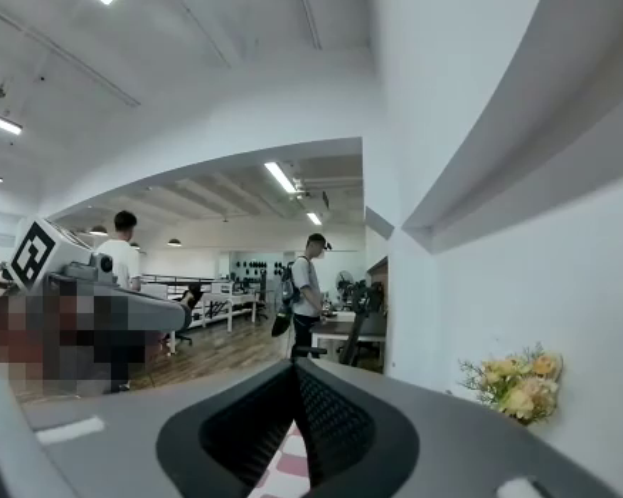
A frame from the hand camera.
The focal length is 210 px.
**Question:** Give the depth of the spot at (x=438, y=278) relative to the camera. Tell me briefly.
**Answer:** Approximately 38.3 inches.

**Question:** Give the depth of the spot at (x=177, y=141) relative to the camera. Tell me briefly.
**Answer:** Approximately 70.2 inches.

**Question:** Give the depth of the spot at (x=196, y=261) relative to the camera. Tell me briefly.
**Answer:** Approximately 188.9 inches.

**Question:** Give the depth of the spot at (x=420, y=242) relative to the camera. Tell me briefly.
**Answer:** Approximately 43.2 inches.

